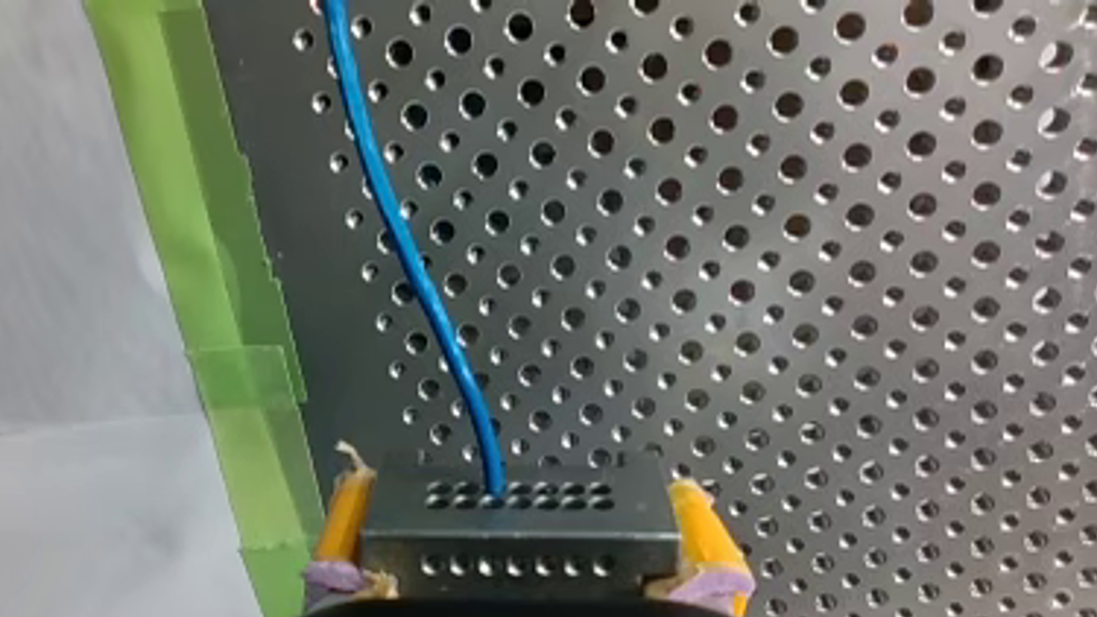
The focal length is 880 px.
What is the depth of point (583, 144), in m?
0.292
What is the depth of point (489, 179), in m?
0.301
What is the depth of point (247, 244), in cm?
31.4
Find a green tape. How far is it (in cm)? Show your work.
Position in the image: (188, 168)
Edge pixels: (177, 314), (276, 286)
Apparent size = sqrt((276 - 177)^2 + (314 - 286)^2) = 103 px
Actual size ≈ 3.9 cm
Distance from the camera = focal length * actual size / apparent size = 880 * 3.9 / 103 = 33.3 cm
